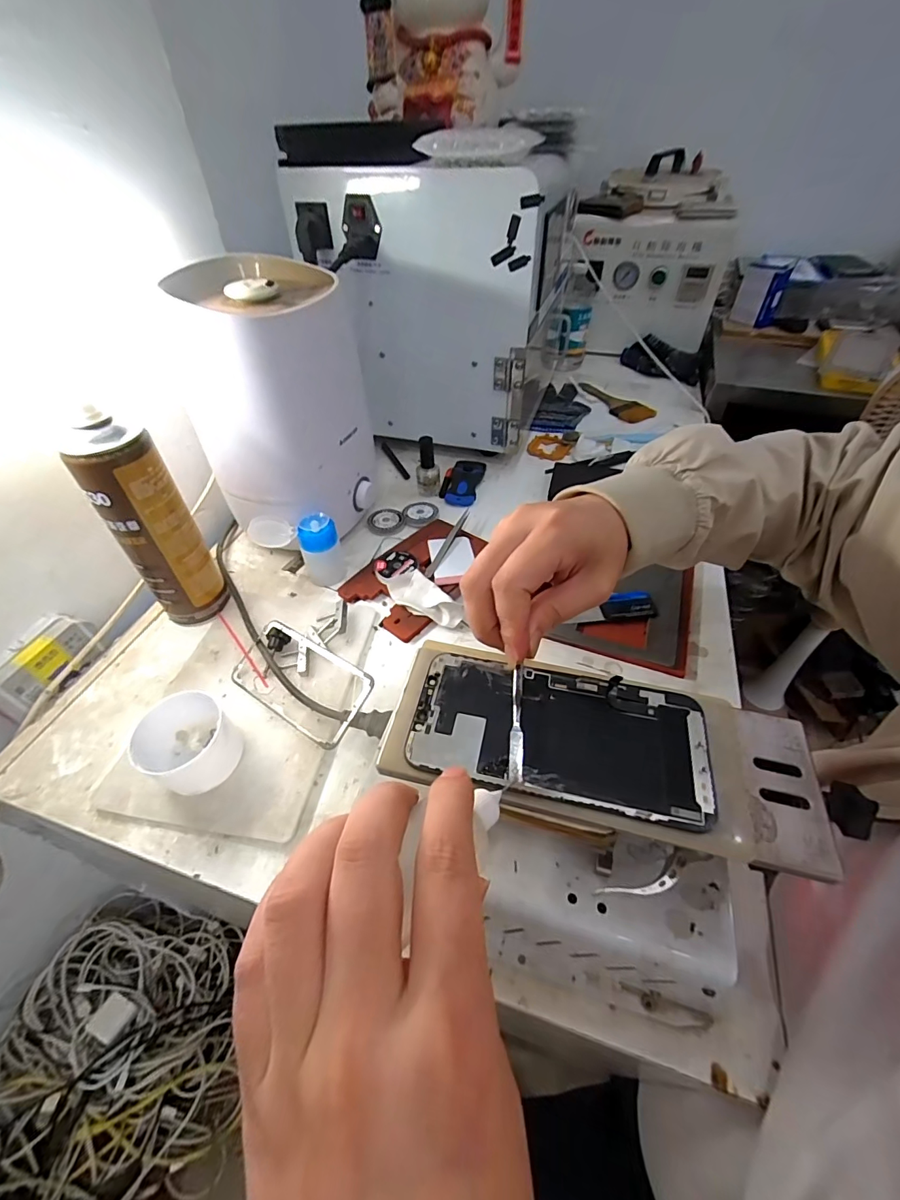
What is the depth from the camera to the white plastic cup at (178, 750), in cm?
37.0
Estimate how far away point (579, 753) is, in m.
0.23
